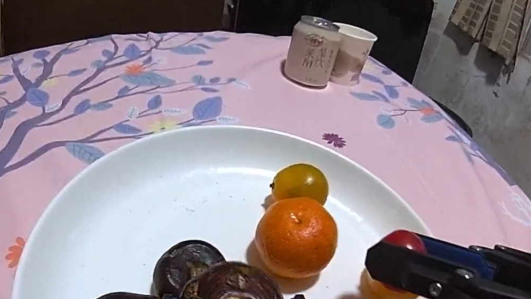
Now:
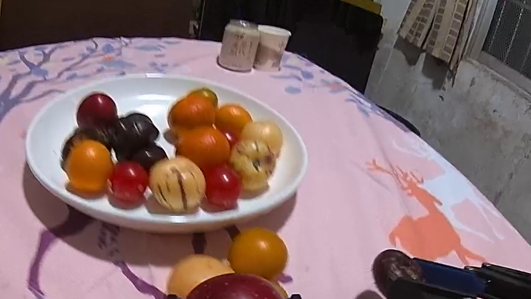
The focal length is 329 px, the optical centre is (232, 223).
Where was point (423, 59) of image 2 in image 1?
[476, 50]
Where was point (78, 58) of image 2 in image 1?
[92, 70]
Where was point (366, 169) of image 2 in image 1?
hidden
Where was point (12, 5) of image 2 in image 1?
out of view
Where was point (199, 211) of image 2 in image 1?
out of view
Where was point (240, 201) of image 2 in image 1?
out of view
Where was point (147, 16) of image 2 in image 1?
out of view
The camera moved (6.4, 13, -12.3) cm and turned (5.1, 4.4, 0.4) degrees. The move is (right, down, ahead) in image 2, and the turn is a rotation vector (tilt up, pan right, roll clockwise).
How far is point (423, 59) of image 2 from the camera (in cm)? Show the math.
Same point in image 1: (476, 50)
Lens distortion: too large to triangulate
Depth by eye ≈ 133.3 cm
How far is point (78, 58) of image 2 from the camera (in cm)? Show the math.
Same point in image 1: (92, 70)
Lens distortion: too large to triangulate
Depth by eye ≈ 48.1 cm
